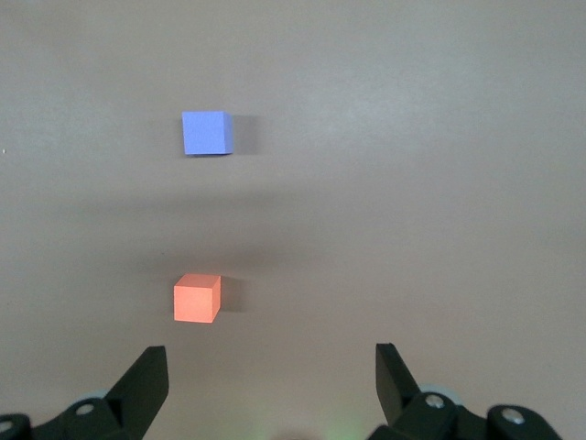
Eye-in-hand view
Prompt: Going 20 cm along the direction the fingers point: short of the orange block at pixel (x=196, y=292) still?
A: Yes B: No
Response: A

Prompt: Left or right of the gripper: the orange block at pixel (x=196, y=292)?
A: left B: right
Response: A

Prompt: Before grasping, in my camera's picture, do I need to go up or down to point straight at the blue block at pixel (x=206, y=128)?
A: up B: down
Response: A

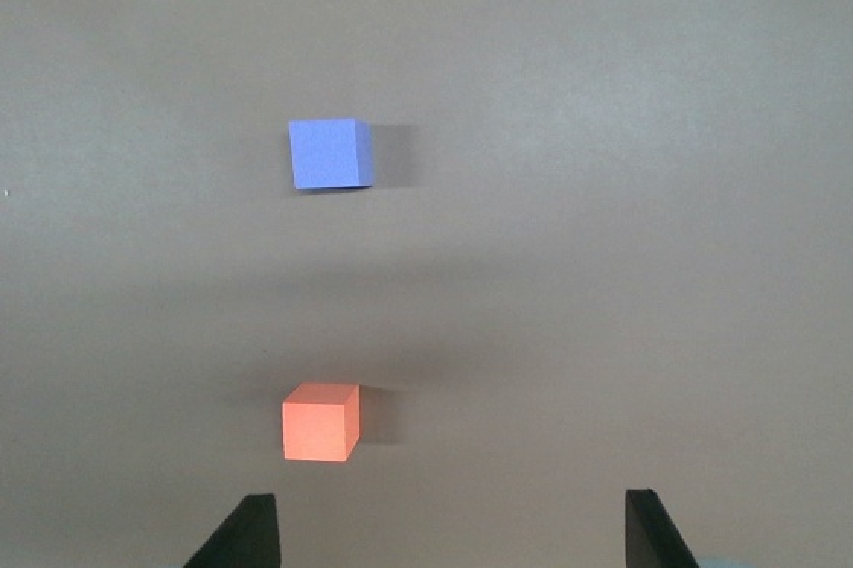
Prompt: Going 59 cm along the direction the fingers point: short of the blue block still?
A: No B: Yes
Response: A

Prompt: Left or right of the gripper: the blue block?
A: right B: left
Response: B

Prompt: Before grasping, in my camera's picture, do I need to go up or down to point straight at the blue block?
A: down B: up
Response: B

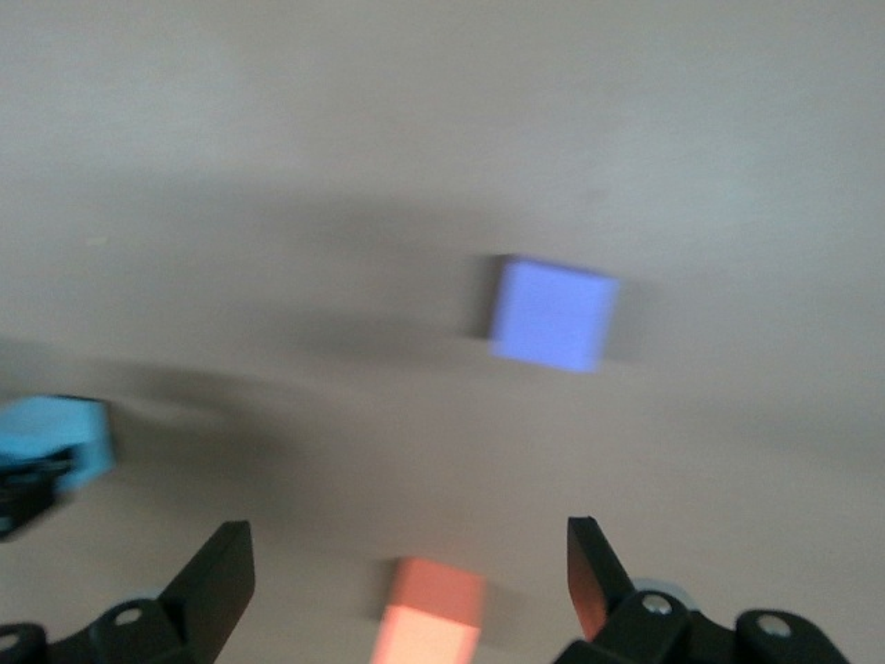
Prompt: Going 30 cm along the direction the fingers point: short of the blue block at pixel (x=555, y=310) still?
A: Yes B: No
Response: B

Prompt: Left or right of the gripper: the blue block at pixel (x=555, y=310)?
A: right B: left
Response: A

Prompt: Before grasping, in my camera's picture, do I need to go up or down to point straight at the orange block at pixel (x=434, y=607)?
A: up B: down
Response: B

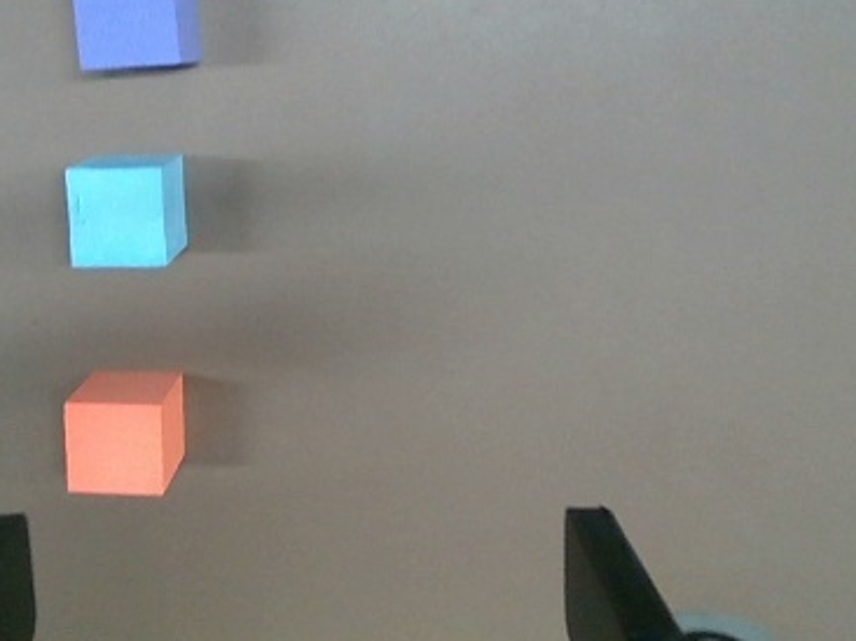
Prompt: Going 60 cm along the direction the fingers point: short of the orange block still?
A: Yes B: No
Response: B

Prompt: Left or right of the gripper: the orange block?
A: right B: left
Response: B

